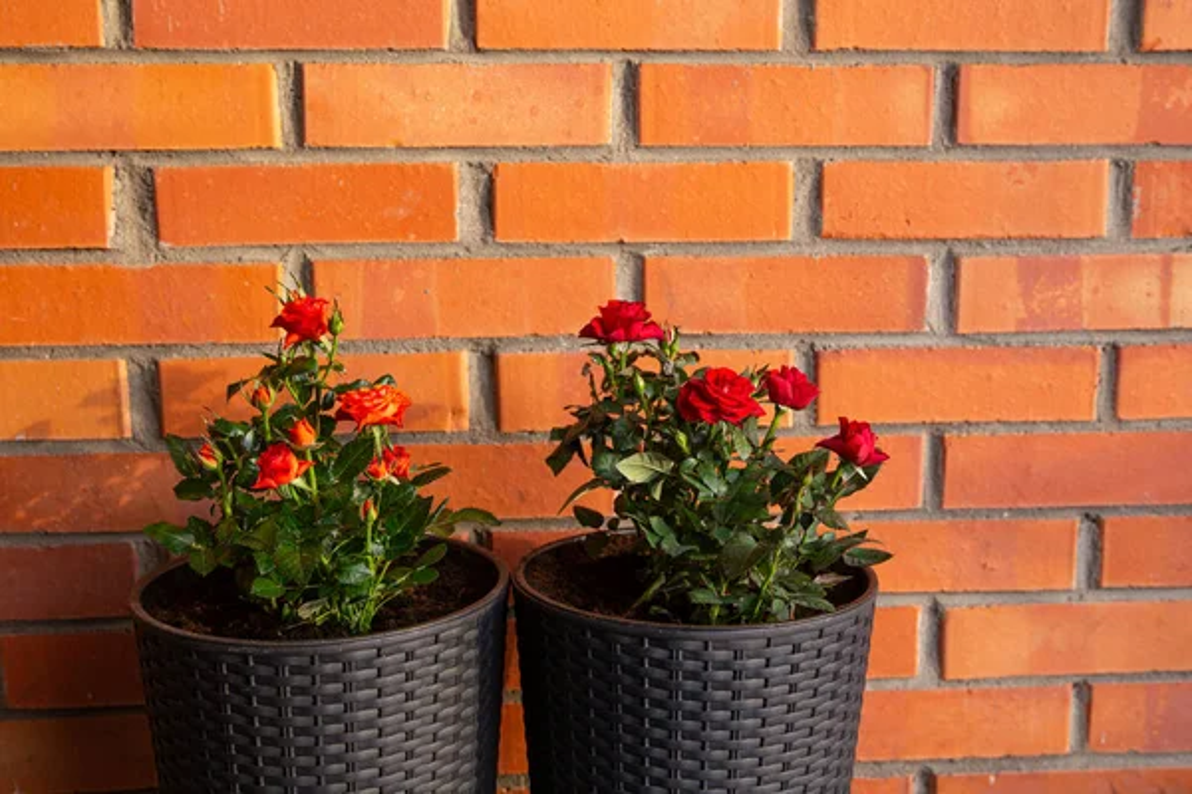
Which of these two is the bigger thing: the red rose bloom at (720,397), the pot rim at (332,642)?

the pot rim

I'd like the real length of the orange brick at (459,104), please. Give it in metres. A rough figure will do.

about 0.2m

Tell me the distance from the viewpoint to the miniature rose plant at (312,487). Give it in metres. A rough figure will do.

about 1.3m

